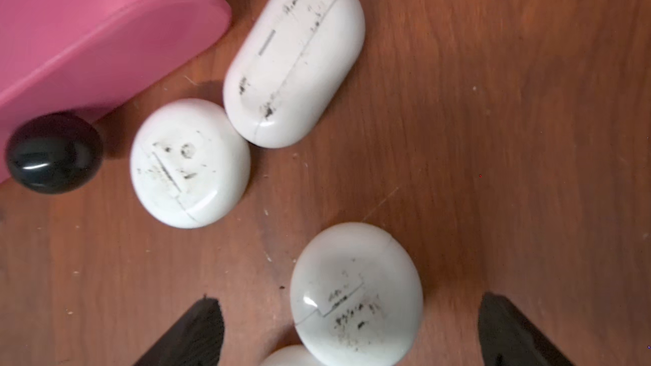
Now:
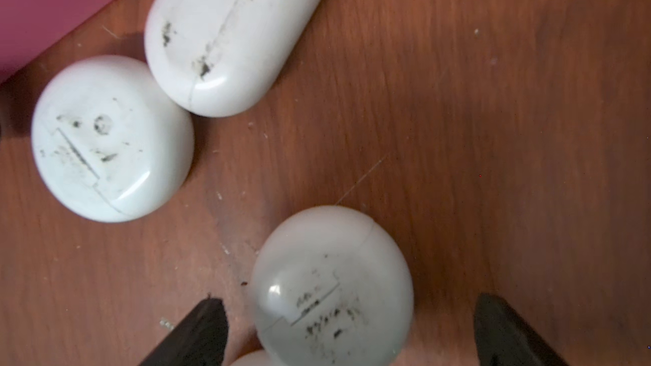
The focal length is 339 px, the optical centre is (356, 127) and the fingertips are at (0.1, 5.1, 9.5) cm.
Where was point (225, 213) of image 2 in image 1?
[270, 227]
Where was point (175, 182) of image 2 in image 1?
[235, 198]
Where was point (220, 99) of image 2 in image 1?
[277, 134]
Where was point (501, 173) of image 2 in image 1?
[496, 201]
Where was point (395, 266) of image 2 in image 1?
[408, 273]
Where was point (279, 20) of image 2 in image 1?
[325, 78]
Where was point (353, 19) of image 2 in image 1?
[378, 76]
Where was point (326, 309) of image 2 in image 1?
[352, 303]
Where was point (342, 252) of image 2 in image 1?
[366, 257]
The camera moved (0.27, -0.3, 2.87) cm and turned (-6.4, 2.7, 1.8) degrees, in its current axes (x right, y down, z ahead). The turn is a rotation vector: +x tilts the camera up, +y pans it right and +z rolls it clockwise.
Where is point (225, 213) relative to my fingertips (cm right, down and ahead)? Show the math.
In image 1: (270, 227)
Lens distortion: small
Corrected for the turn = (270, 227) rotated by (6.4, -2.7, -1.8) degrees = (258, 191)
Parallax in x = 258 - 225 = 33 px
Pixels from centre = 258 - 356 = -98 px
Depth = (focal length × move right - pixels from centre × move ahead) / parallax = (339 × 0.27 - (-98) × 2.87) / 33 = (91.53 - (-281.26)) / 33 = 372.79 / 33 = 11.3 cm
Right of the camera ≈ -4.4 cm
Down from the camera ≈ 2.7 cm
Offset = (right, down, depth) - fingertips = (-4.4, 2.7, 11.3) - (0.1, 5.1, 9.5) = (-4.5, -2.4, 1.8) cm
Between the fingers? no
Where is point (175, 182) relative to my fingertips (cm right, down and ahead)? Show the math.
In image 1: (235, 198)
Lens distortion: small
Corrected for the turn = (235, 198) rotated by (6.4, -2.7, -1.8) degrees = (221, 164)
Parallax in x = 221 - 175 = 46 px
Pixels from centre = 221 - 356 = -135 px
Depth = (focal length × move right - pixels from centre × move ahead) / parallax = (339 × 0.27 - (-135) × 2.87) / 46 = (91.53 - (-387.45)) / 46 = 478.98 / 46 = 10.4 cm
Right of the camera = (x - centre x) × depth / focal length = (175 - 356) × 10.4 / 339 = -5.6 cm
Down from the camera = (y - centre y) × depth / focal length = (182 - 127) × 10.4 / 339 = 1.7 cm
Offset = (right, down, depth) - fingertips = (-5.6, 1.7, 10.4) - (0.1, 5.1, 9.5) = (-5.7, -3.4, 0.9) cm
Between the fingers? no
